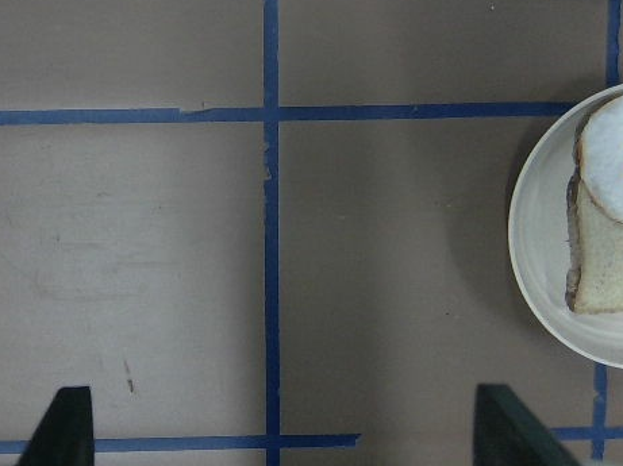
<question>Tell the distance of the fingers tips to the plate at [620, 339].</question>
<answer>15.6 in</answer>
